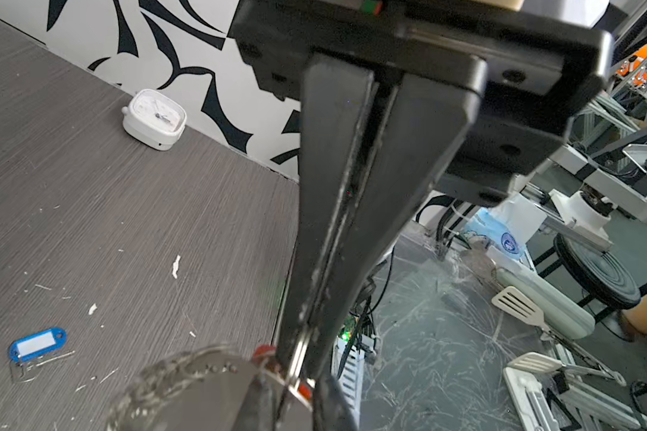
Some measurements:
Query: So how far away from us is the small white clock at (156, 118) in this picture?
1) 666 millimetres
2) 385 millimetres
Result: 1
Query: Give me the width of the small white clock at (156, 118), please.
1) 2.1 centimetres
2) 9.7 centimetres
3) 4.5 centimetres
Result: 2
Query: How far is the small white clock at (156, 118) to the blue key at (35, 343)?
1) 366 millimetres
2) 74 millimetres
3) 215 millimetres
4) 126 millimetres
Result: 1
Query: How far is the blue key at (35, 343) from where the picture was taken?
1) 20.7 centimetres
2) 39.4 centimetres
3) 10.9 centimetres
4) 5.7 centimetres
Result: 2
